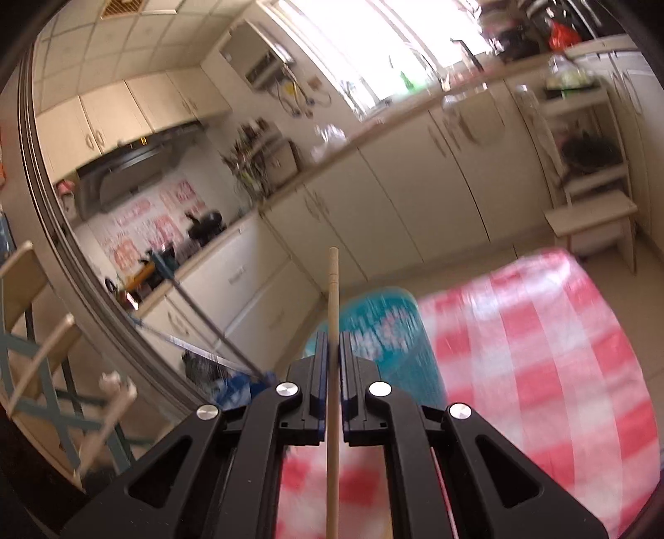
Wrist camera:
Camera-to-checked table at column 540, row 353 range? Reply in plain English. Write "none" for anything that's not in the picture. The checked table at column 540, row 353 is at a depth of 9.2 in.
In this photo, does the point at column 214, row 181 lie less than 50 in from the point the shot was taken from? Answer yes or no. No
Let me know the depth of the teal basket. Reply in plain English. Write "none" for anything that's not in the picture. Seen from the camera, the teal basket lies at a depth of 11.8 in.
